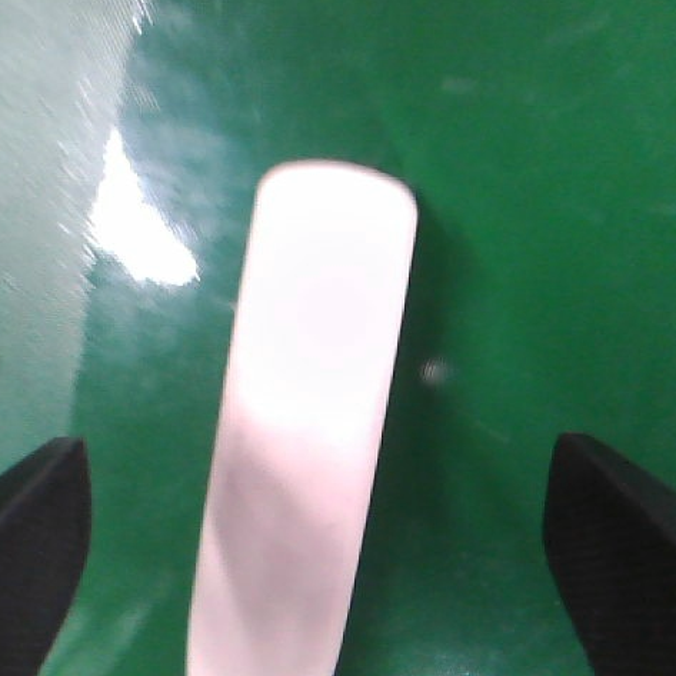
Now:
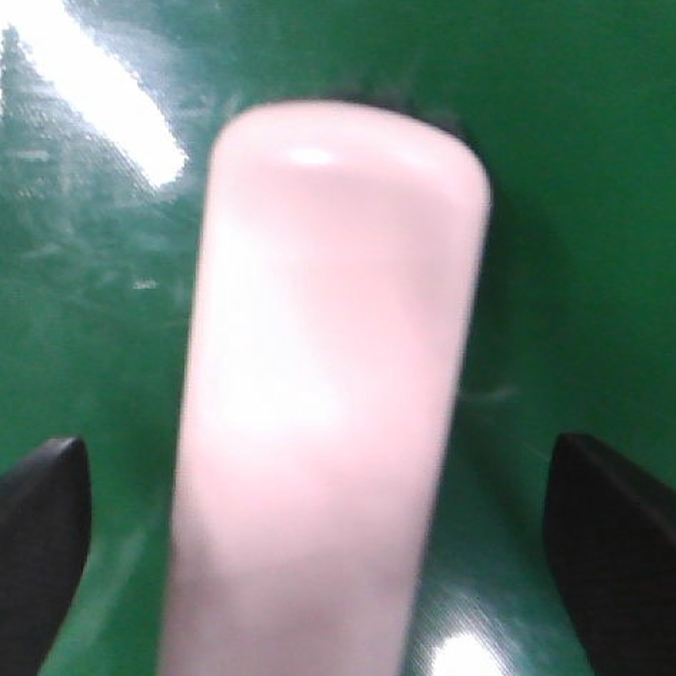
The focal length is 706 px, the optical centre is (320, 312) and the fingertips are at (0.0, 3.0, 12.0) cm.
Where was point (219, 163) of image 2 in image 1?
[261, 200]
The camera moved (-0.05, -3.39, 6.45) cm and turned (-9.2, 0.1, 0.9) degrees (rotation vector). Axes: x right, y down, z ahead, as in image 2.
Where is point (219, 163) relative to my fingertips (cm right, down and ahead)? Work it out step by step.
In image 1: (261, 200)
Lens distortion: small
Without the rotation = (261, 200) rotated by (9.2, -0.1, -0.9) degrees = (255, 81)
Parallax in y = 81 - 163 = -82 px
Pixels from centre = 81 - 312 = -231 px
Depth = (focal length · move down - pixels from centre · move ahead) / parallax = (706 · (-3.39) - (-231) · 6.45) / (-82) = (-2393.34 - (-1489.95)) / (-82) = -903.39 / (-82) = 11.0 cm
Right of the camera = (x - centre x) · depth / focal length = (219 - 320) · 11.0 / 706 = -1.6 cm
Down from the camera = (y - centre y) · depth / focal length = (163 - 312) · 11.0 / 706 = -2.3 cm
From the fingertips = (right, down, depth) - fingertips = (-1.6, -2.3, 11.0) - (0.0, 3.0, 12.0) = (-1.6, -5.3, -1.0) cm
Between the fingers? no
